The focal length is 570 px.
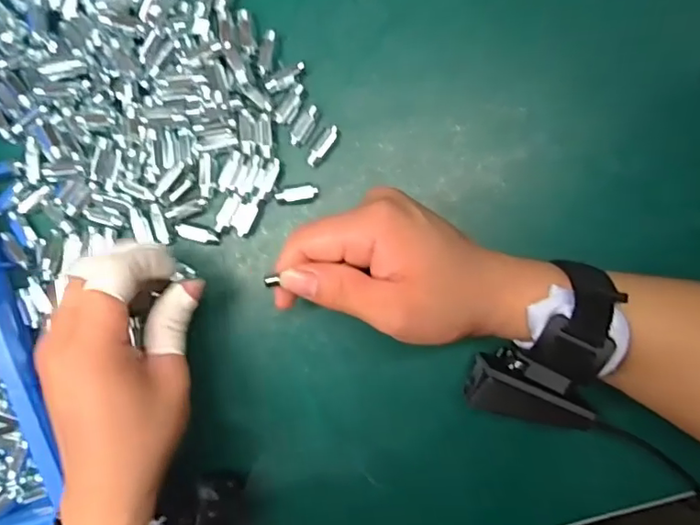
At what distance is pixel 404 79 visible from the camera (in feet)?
1.204

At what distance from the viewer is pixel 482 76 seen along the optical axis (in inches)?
14.33

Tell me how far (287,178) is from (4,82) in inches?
7.79

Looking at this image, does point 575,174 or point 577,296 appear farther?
point 575,174

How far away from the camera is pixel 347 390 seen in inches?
14.45

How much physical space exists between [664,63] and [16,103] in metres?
0.411

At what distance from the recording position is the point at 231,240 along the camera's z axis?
37.2 cm

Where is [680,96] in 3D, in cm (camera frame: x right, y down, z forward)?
(19.8, -9.9, 36.3)

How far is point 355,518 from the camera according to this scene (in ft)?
1.204

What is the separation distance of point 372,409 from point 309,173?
16.0 cm

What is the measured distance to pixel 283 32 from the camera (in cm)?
37.2

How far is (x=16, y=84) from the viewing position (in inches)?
14.36

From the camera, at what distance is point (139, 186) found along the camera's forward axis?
366 millimetres

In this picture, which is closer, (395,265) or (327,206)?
(395,265)

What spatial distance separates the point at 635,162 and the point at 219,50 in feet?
0.873

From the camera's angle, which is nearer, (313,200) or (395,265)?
(395,265)

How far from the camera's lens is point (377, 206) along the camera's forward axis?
29.4 cm

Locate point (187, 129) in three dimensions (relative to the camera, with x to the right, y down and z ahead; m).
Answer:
(-0.105, -0.085, 0.364)

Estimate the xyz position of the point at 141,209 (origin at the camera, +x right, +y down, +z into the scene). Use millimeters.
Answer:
(-138, -34, 366)

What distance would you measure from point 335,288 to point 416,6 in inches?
7.47

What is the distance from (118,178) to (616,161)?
31.6cm
